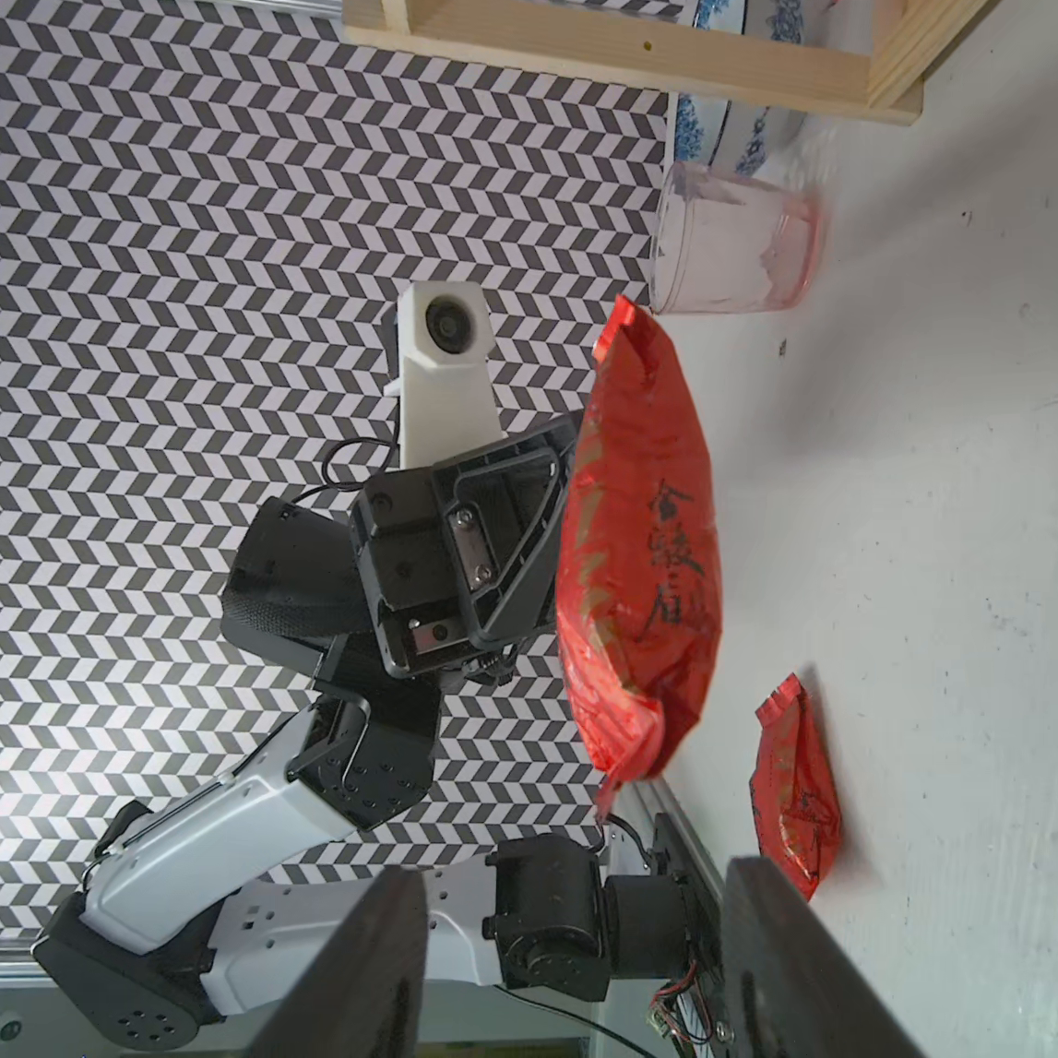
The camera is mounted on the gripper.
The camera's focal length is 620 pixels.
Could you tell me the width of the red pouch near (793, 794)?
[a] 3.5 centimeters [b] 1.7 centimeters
a
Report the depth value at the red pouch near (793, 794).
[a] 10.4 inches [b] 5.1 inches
a
